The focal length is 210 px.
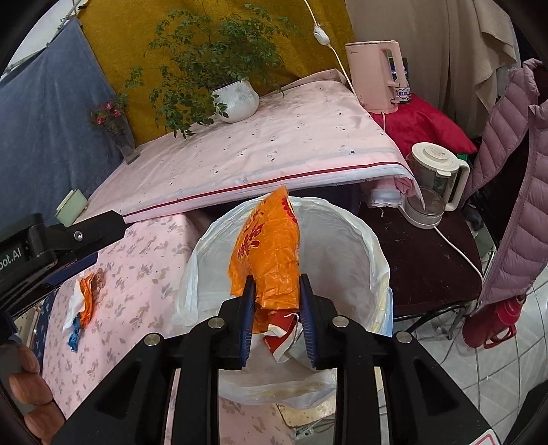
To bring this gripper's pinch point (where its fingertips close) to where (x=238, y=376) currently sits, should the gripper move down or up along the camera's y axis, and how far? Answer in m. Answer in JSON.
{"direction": "down", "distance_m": 0.103}

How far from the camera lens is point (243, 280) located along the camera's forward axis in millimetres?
138

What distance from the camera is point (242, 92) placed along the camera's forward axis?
1.897 feet

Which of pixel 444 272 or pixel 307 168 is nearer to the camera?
pixel 307 168

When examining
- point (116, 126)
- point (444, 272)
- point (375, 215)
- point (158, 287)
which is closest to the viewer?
point (158, 287)

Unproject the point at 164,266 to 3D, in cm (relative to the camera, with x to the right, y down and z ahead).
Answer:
(-17.9, 5.9, 30.7)

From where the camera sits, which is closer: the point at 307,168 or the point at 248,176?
the point at 307,168

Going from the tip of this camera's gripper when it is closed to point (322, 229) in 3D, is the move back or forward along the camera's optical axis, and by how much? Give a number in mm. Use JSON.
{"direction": "forward", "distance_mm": 166}

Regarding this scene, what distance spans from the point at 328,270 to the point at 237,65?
1.859ft

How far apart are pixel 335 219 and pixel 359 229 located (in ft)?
0.149

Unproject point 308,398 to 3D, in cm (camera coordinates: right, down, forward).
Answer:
(3.5, 17.9, 17.1)

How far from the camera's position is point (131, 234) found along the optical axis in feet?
1.422

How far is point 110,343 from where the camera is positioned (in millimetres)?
230

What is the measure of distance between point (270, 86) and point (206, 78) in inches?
11.16

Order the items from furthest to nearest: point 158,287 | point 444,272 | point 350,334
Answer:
point 444,272, point 158,287, point 350,334

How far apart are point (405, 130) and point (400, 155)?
32.5 centimetres

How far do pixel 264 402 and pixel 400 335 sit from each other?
0.141 meters

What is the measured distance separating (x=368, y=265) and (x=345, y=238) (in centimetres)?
6.3

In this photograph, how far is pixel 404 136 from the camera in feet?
1.618

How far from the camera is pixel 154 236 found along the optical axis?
15.02 inches

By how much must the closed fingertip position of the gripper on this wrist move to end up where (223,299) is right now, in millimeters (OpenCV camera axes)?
(-81, 69, 177)

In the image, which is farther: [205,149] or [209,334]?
[205,149]

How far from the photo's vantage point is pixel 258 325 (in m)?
0.122

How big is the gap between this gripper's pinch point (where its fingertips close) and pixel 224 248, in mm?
197

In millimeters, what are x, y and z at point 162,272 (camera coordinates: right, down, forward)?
(-179, 68, 299)

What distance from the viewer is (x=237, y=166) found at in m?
0.384

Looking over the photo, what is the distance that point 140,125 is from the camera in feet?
3.119
